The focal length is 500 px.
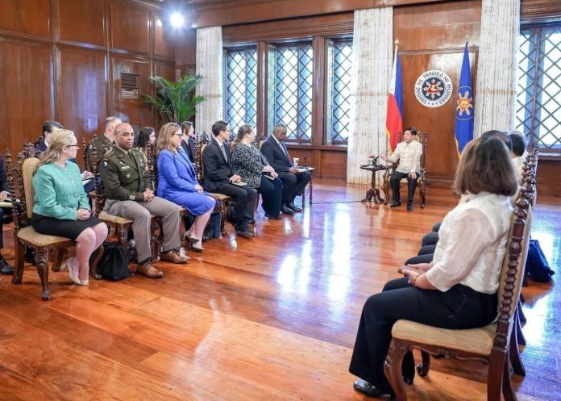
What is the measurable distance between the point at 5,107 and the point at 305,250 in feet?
18.6

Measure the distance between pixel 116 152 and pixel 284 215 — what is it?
251 centimetres

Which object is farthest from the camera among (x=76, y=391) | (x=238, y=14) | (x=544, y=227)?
(x=238, y=14)

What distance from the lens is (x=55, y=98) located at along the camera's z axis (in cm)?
821

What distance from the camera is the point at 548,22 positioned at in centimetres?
712

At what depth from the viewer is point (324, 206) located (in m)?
6.47

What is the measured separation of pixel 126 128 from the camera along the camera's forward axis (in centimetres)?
375

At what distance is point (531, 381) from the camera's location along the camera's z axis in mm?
2203

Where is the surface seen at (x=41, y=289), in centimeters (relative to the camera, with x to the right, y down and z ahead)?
(-159, 59, 335)

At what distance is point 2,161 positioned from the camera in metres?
4.08

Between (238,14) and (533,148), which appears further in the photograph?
(238,14)

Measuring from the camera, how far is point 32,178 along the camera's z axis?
3346mm

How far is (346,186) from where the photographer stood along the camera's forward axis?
827 cm

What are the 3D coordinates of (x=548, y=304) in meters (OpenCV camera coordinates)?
(1.66, 0.64, 3.13)

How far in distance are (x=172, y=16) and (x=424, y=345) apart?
954 centimetres

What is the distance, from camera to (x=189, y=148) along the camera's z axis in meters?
5.90

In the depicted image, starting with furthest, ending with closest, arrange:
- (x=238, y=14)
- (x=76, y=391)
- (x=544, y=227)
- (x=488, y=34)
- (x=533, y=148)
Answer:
(x=238, y=14)
(x=488, y=34)
(x=544, y=227)
(x=533, y=148)
(x=76, y=391)

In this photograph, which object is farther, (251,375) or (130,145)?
(130,145)

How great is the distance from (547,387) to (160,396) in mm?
1630

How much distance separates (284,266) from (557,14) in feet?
18.7

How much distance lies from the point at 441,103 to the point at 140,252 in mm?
5867

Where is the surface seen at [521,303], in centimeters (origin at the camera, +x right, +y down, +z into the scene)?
(146, 63, 307)

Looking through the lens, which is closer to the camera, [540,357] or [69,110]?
[540,357]
